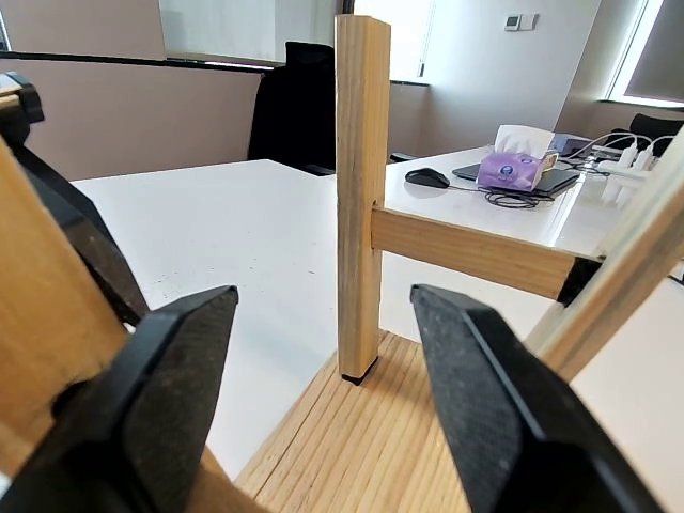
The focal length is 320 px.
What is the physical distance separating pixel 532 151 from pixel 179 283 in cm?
66.2

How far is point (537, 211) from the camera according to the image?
569 millimetres

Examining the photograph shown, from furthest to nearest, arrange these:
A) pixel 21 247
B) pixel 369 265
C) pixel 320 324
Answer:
pixel 320 324, pixel 369 265, pixel 21 247

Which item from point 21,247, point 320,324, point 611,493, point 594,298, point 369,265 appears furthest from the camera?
point 320,324

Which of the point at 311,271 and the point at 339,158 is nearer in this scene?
the point at 339,158

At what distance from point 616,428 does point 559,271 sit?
5.85 inches

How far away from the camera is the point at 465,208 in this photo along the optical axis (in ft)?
1.837

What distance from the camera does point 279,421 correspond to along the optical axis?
197 millimetres

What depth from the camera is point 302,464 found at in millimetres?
166

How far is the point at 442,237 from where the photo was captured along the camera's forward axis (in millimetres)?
157

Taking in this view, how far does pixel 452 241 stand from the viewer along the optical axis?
155 mm

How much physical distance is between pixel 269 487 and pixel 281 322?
0.132m

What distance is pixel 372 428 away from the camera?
184mm

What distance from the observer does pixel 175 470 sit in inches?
2.59

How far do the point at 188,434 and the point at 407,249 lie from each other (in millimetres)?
128

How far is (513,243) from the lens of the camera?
0.467 feet

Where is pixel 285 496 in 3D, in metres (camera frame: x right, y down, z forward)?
(-0.024, 0.104, 0.153)

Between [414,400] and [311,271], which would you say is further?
[311,271]

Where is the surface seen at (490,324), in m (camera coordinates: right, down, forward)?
(0.032, 0.011, 0.069)

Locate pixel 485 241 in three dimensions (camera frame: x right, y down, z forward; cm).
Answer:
(6.8, -1.5, 14.8)

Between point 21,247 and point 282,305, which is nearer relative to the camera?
point 21,247

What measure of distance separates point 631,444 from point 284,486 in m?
0.211

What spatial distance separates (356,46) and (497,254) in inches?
4.18
